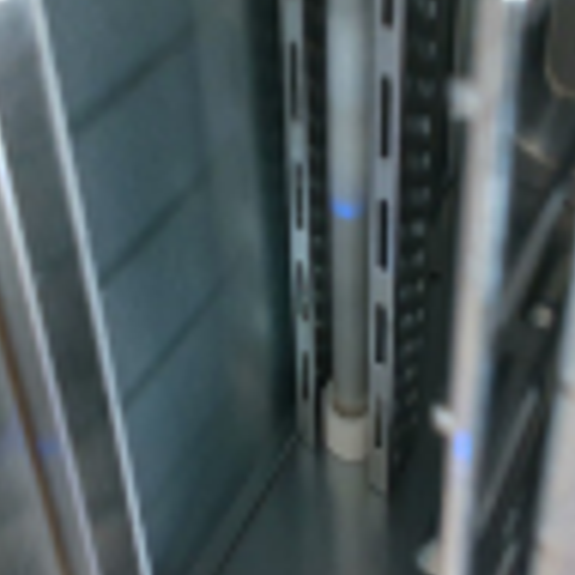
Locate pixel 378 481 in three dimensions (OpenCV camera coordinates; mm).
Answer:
(26, 41, 212)

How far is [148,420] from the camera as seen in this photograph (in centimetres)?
16.0

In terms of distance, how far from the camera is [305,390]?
217 mm

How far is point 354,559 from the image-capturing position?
0.201 m

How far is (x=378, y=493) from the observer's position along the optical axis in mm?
213

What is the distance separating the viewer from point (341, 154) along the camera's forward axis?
180mm

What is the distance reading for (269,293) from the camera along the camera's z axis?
0.197 m

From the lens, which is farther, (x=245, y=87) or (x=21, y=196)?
(x=245, y=87)

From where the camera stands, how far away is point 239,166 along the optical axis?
0.560ft

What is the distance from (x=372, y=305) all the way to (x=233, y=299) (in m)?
0.037

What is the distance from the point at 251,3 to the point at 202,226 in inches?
1.46

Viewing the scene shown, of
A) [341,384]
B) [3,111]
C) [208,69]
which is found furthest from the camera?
[341,384]

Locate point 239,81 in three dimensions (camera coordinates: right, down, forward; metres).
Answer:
(-0.011, -0.033, 0.163)

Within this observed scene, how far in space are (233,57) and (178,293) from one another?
39 millimetres

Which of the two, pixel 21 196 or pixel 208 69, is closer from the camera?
pixel 21 196

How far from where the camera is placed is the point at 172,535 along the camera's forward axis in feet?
0.591

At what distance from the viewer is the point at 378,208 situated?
0.592ft

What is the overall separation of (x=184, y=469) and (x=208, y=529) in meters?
0.024

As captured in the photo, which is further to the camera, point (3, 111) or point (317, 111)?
point (317, 111)

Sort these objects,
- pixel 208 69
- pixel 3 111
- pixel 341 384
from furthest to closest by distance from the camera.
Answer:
pixel 341 384 > pixel 208 69 > pixel 3 111

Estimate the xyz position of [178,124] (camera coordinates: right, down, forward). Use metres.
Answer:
(-0.021, -0.024, 0.148)

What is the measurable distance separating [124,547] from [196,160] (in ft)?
0.202

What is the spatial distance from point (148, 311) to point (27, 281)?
40 mm
